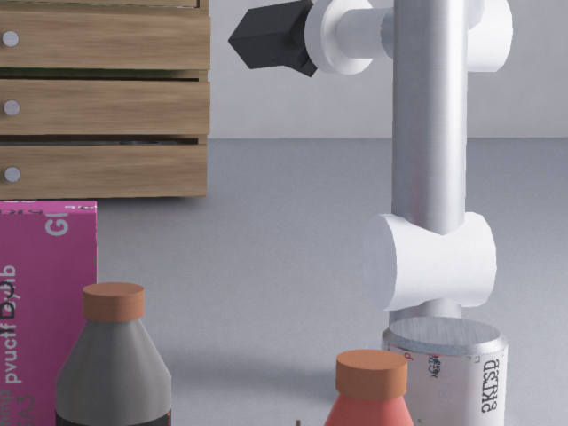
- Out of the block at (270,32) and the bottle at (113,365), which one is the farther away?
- The block is further.
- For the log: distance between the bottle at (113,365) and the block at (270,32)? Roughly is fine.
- Around 71 centimeters, point to point.
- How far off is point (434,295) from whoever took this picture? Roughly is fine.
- Point (434,295) sits about 80 centimeters away.
